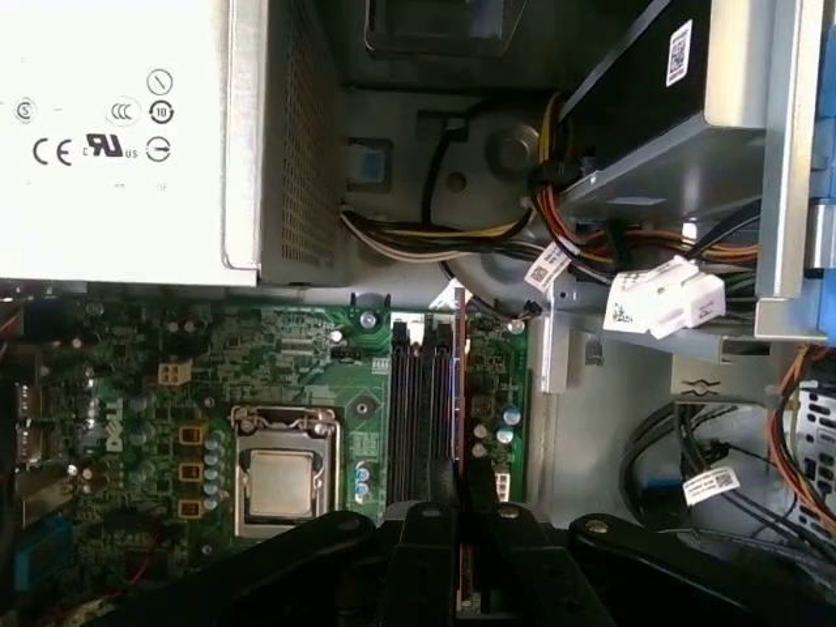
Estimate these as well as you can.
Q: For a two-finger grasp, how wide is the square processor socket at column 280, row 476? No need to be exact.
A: 3 centimeters
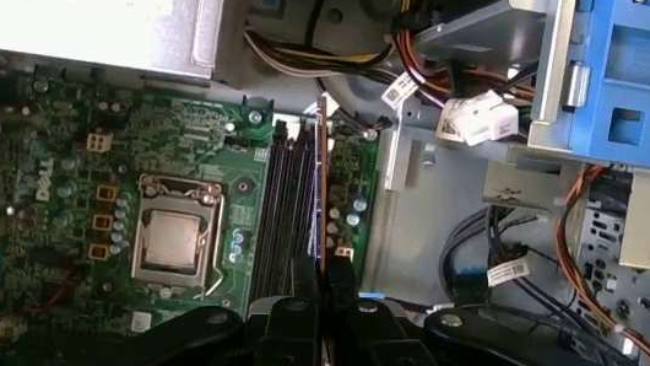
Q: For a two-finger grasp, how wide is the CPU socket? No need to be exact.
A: 5 centimeters
